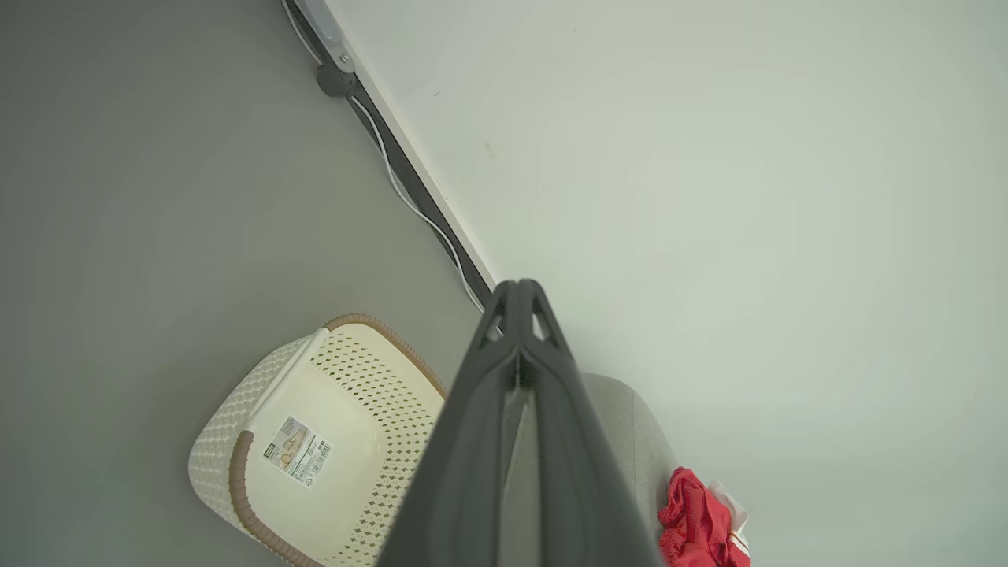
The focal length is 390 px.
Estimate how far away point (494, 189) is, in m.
0.666
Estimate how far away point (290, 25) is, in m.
0.542
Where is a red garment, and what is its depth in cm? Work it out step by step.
Pixel: (694, 518)
Opposite edges: (657, 516), (731, 516)
Size in pixels = 731 - 657 = 74 px
Real size ≈ 10.1 cm
Depth = focal length × real size / size in pixels = 390 × 10.1 / 74 = 53.2 cm
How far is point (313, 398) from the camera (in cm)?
45.8
